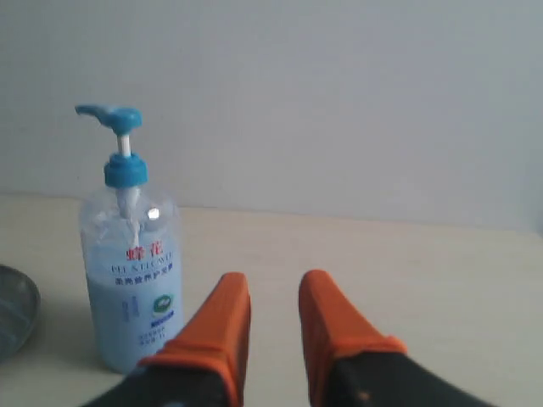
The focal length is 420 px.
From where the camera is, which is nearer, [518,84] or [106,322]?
[106,322]

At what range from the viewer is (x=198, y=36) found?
1.990 ft

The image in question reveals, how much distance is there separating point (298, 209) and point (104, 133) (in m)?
0.343

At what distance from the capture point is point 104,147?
0.694 m

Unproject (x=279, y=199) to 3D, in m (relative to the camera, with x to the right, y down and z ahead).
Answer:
(0.016, 0.021, 0.711)

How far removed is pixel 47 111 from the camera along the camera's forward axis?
674 millimetres

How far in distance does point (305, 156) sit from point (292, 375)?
0.350 metres

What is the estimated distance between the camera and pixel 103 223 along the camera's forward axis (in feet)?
1.162

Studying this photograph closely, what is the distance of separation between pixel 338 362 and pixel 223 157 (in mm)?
623

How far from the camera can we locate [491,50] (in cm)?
57.9

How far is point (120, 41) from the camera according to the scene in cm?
61.9

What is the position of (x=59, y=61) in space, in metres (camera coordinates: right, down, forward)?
(-0.318, -0.191, 0.638)

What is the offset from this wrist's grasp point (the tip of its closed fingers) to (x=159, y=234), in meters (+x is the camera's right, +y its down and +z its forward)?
(-0.098, 0.007, 0.244)

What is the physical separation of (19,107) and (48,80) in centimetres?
7.3

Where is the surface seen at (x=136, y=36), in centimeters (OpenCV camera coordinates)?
(-19.5, -21.9, 61.4)

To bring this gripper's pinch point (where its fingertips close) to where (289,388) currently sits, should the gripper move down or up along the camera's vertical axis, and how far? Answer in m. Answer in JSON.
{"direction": "down", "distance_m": 0.159}

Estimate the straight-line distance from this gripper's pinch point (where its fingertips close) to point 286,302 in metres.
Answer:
0.409

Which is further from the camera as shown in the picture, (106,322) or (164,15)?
(164,15)

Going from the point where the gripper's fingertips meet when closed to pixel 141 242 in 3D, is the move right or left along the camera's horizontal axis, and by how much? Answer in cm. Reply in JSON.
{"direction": "left", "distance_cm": 11.0}

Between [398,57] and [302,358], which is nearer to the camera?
[302,358]

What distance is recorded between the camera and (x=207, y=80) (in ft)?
2.075

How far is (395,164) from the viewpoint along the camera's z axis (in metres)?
0.666

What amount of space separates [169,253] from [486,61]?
0.502 metres

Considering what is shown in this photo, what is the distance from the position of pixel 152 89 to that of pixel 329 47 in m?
0.275

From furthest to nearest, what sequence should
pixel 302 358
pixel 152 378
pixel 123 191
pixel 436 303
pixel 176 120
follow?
pixel 176 120 → pixel 436 303 → pixel 302 358 → pixel 123 191 → pixel 152 378

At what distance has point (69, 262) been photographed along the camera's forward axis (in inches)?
22.45

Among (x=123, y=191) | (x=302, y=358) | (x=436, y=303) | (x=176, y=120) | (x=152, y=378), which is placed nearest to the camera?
(x=152, y=378)
